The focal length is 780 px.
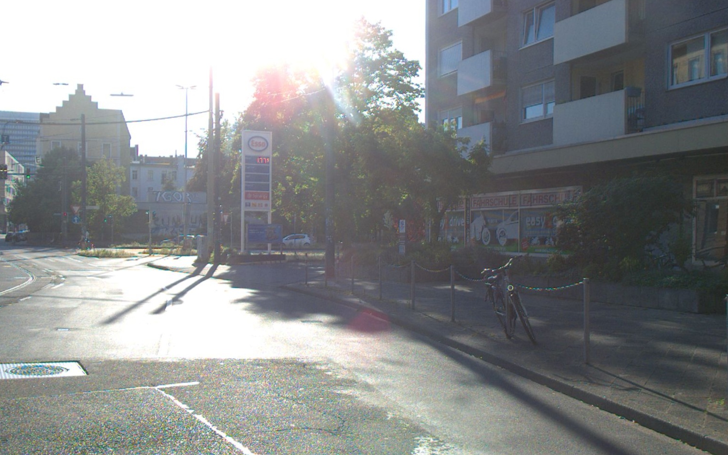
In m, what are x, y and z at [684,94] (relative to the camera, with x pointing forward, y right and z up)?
(22.89, 9.26, 3.66)

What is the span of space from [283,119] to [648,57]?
1302 inches

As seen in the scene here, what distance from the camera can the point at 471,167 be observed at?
2820cm

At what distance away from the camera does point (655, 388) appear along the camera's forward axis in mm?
7755

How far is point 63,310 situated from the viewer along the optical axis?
15.2m

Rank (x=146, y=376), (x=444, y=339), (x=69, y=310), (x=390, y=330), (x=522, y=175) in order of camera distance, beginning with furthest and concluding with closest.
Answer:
(x=522, y=175) → (x=69, y=310) → (x=390, y=330) → (x=444, y=339) → (x=146, y=376)

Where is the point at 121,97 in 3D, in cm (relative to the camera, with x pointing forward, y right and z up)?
(4455, -1399, 713)

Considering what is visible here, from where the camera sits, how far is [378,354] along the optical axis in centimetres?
1056

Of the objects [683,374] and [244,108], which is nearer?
[683,374]

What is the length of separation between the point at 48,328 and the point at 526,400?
799cm

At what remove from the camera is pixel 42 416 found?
6376 millimetres

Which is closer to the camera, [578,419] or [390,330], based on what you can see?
[578,419]

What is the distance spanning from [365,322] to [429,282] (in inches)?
394

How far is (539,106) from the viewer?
29.6 metres

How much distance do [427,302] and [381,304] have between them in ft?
3.42

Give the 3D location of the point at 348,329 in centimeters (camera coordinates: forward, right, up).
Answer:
(1344, -28, -168)

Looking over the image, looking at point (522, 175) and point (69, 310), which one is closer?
point (69, 310)

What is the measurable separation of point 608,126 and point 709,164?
143 inches

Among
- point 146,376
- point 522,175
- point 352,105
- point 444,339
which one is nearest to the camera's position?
point 146,376

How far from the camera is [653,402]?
710 centimetres

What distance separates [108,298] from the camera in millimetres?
18301

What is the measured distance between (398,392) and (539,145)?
74.5 feet

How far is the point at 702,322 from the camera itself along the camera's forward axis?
1315cm
